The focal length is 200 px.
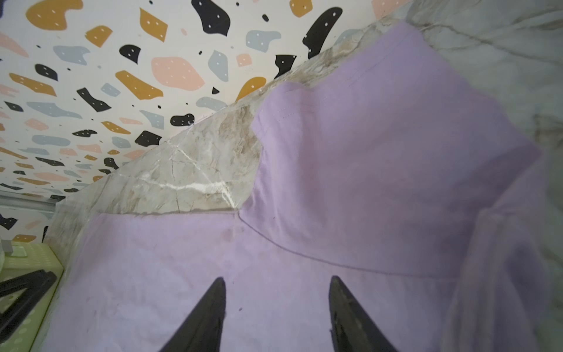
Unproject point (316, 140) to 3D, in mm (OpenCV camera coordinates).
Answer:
(36, -30, 182)

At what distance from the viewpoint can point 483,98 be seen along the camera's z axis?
4.97 inches

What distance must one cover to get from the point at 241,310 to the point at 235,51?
256mm

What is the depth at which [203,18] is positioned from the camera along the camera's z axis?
20.4 cm

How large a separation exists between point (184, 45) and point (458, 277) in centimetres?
30.6

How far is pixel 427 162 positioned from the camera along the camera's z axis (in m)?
0.132

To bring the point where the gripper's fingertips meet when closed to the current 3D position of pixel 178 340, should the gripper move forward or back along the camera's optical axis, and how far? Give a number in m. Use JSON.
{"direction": "back", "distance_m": 0.034}

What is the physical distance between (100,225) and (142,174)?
140 mm

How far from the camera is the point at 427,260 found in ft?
0.383

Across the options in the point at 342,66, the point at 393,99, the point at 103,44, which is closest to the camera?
the point at 393,99

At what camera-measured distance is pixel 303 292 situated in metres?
0.148

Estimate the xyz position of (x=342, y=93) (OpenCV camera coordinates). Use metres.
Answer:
(0.061, -0.070, 0.183)

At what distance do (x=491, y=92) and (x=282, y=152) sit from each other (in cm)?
15.1

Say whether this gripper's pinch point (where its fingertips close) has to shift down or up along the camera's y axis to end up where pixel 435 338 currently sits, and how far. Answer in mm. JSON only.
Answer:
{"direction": "down", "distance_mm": 32}

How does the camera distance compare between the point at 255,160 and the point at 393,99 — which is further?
the point at 255,160

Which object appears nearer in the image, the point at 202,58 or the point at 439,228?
the point at 439,228

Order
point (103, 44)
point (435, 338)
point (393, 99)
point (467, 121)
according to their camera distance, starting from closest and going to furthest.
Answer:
point (435, 338) → point (467, 121) → point (393, 99) → point (103, 44)

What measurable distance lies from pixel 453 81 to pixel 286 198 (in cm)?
14.7

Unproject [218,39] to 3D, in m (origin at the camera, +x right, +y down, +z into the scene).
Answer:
(-0.066, -0.143, 0.223)

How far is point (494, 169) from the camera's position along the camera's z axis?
0.114m

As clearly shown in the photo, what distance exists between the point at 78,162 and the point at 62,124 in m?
0.139

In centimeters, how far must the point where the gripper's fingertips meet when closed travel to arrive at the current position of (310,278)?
6.4

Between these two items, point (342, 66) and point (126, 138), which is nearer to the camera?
point (342, 66)

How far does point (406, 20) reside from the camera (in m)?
0.171

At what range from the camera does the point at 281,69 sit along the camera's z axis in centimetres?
25.8

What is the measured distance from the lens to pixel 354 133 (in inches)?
6.48

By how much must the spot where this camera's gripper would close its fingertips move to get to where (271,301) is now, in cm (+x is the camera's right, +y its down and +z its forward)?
(-0.4, 4.5, 6.4)
